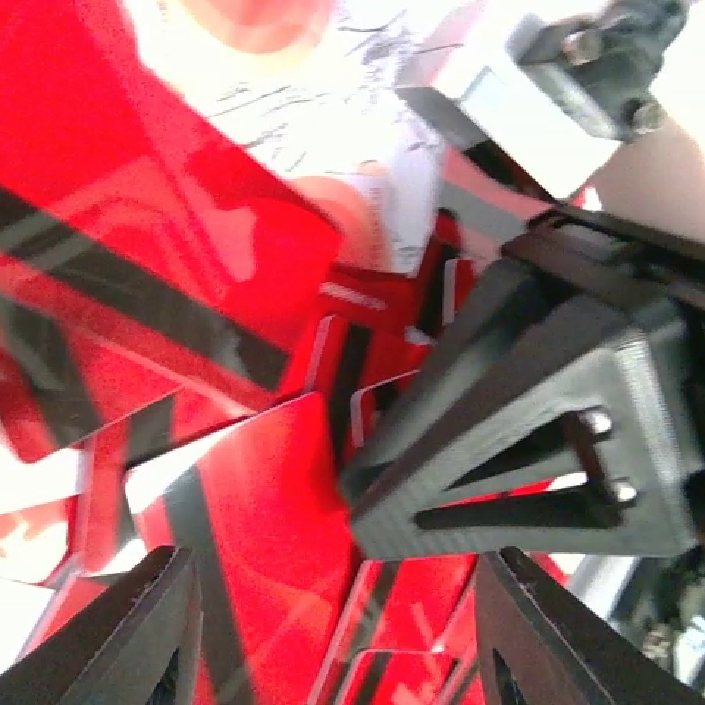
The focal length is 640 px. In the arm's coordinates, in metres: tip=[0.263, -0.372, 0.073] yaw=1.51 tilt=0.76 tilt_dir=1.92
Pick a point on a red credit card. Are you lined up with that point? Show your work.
Red credit card: at (94, 206)
Where the gripper would land, going straight down: (159, 474)
Error right in the image ≈ -0.010 m
Error up in the image ≈ 0.059 m
Image right, in the arm's axes = (cos(yaw), sin(yaw)) = (cos(1.51), sin(1.51)) = (0.061, 0.998)
Image up, in the arm's axes = (-sin(yaw), cos(yaw)) = (-0.998, 0.061)
Move = error right × image right + error up × image up = -0.010 × (0.061, 0.998) + 0.059 × (-0.998, 0.061) = (-0.059, -0.006) m
Goal = tip + move = (0.263, -0.372) + (-0.059, -0.006) = (0.204, -0.378) m
Length of the move = √((-0.059)² + (-0.006)²) = 0.059 m
Lined up (within 0.02 m)? 0.059 ≥ 0.02, so no
